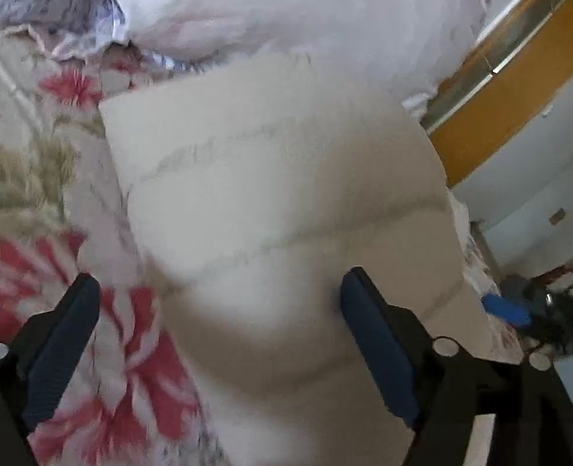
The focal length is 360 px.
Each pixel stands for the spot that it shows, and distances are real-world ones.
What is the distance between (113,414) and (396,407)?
0.11 m

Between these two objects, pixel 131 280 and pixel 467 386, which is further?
pixel 131 280

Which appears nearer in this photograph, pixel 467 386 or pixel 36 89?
pixel 467 386

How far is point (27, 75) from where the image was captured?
16.9 centimetres

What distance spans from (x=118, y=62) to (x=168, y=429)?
25.2 centimetres

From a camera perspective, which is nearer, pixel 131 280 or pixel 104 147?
pixel 131 280

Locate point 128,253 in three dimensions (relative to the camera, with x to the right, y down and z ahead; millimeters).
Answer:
(-79, 12, 171)

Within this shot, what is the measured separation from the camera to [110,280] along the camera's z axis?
158 millimetres

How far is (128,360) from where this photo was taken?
0.478ft

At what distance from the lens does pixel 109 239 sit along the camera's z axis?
16.7cm

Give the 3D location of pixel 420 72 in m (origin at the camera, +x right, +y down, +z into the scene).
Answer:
(0.172, -0.186, 0.393)

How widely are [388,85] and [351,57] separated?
0.08m

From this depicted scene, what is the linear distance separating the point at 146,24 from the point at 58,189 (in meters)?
0.15

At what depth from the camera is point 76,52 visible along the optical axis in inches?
7.96

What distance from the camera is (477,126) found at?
148.0 centimetres

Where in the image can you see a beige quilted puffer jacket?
(282, 179)

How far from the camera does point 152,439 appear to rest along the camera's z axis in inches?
5.26

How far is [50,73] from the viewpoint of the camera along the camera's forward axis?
18.3cm
